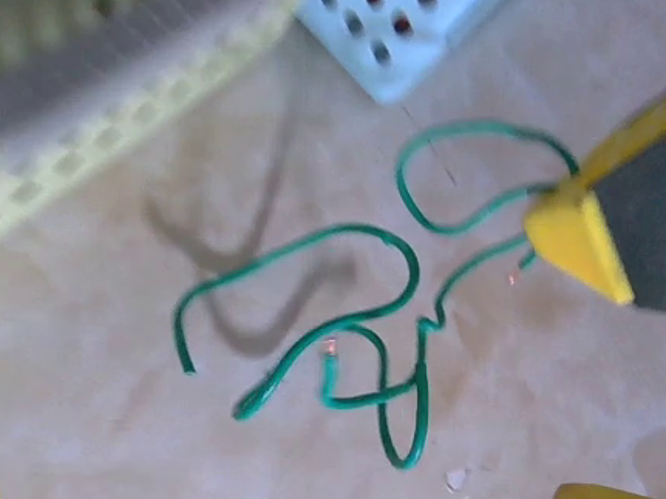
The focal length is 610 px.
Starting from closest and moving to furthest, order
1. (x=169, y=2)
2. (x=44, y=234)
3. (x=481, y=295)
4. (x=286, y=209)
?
1. (x=169, y=2)
2. (x=44, y=234)
3. (x=286, y=209)
4. (x=481, y=295)

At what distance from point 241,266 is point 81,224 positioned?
5.3cm

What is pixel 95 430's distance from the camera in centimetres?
16.4

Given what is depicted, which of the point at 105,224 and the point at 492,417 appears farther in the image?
the point at 492,417

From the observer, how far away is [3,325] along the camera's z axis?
163mm

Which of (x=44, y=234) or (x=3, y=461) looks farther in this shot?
(x=44, y=234)

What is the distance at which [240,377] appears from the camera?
0.619ft

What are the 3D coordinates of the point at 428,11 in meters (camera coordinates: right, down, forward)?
(0.031, -0.078, 0.210)

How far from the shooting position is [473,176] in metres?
0.264

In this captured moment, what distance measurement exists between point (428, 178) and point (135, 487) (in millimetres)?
161

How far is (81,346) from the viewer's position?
0.560ft

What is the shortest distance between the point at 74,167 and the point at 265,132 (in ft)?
0.253

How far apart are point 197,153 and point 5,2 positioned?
8.0 cm

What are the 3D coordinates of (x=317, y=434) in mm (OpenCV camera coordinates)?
(-5, 60, 193)

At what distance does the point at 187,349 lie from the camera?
0.184 meters

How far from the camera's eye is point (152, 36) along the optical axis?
0.394ft

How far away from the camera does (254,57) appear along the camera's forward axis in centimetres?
23.3
